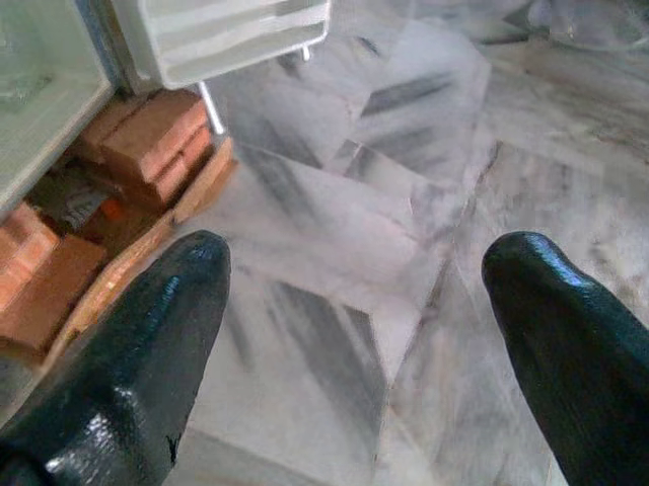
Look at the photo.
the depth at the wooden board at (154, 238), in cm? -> approx. 83.2 cm
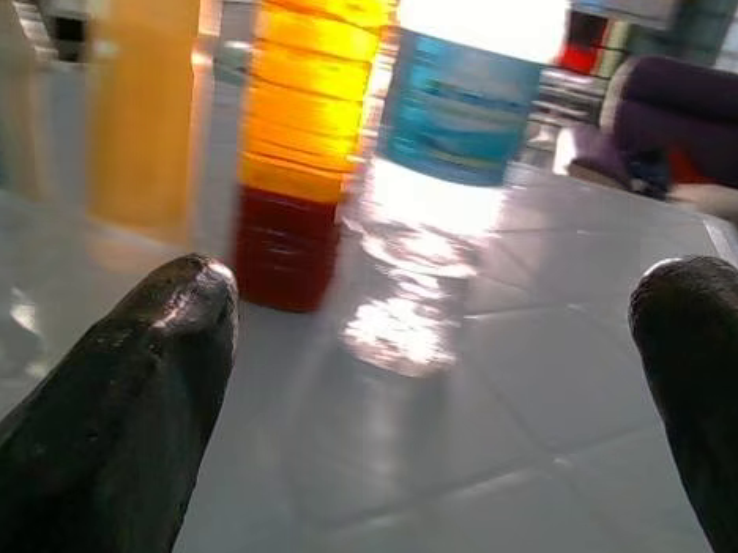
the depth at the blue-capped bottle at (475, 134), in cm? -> approx. 25.1 cm
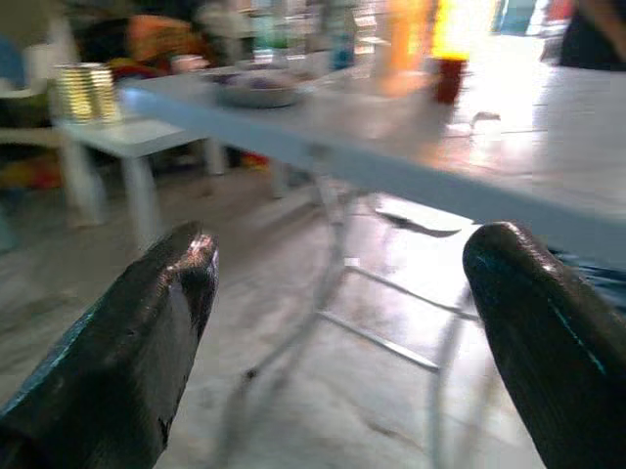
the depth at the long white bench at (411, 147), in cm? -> approx. 44.2 cm
